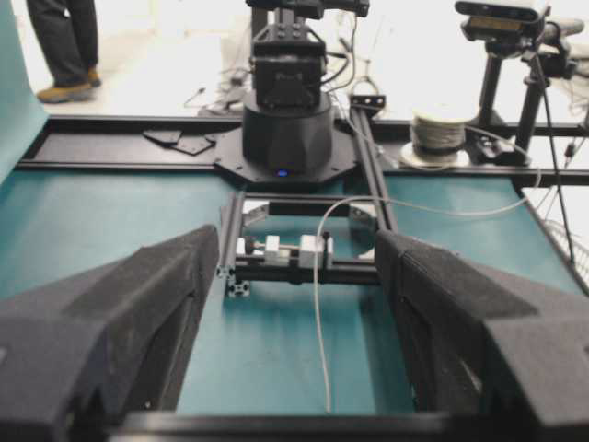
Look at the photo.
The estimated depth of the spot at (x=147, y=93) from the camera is 3.072 m.
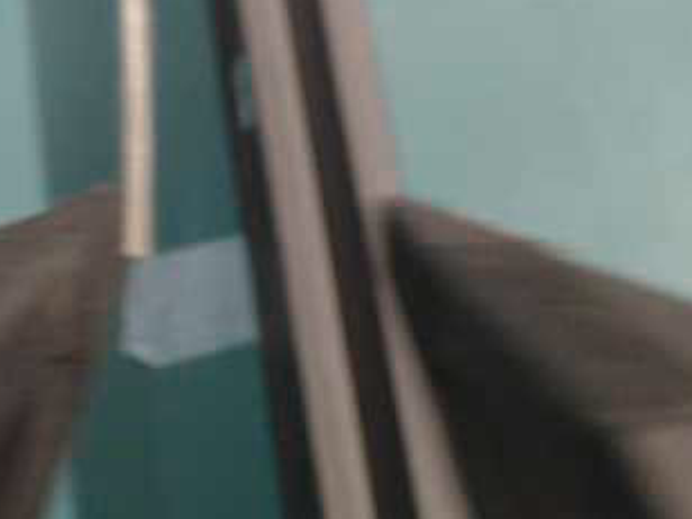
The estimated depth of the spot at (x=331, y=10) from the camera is 0.214 m.
